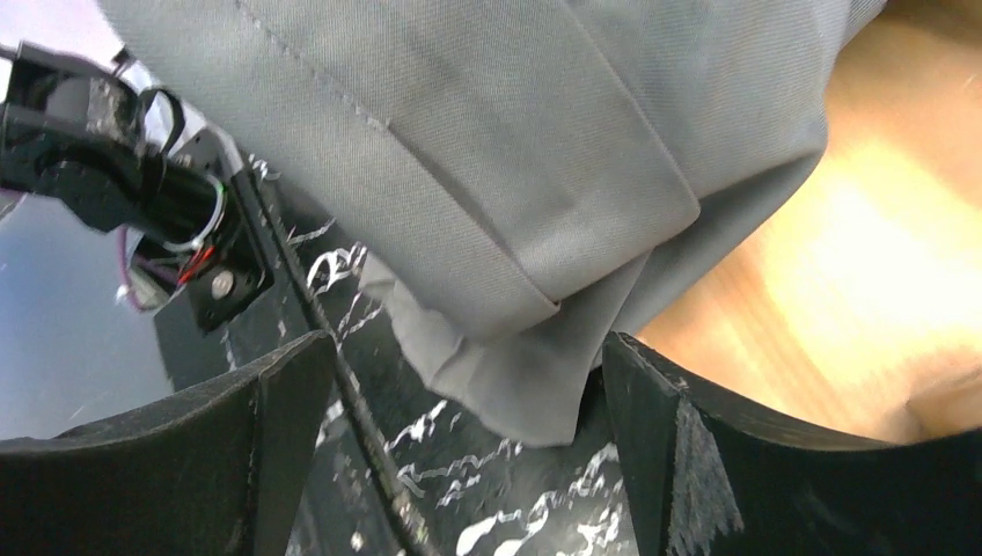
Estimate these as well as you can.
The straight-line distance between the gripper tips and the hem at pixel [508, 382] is 0.12 m.
